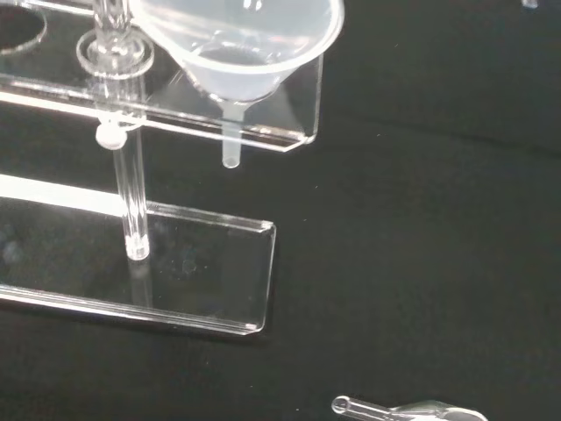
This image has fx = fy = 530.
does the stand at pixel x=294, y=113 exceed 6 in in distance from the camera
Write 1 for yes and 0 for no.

1

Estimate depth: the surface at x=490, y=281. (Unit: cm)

Estimated at 43.6 cm.

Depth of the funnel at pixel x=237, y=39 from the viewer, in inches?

Around 9.8 in.

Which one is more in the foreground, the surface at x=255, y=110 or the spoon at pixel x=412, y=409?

The surface at x=255, y=110 is closest.

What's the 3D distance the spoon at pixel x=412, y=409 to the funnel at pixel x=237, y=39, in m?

Looks like 0.253 m.

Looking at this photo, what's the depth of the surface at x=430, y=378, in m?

About 0.377 m.

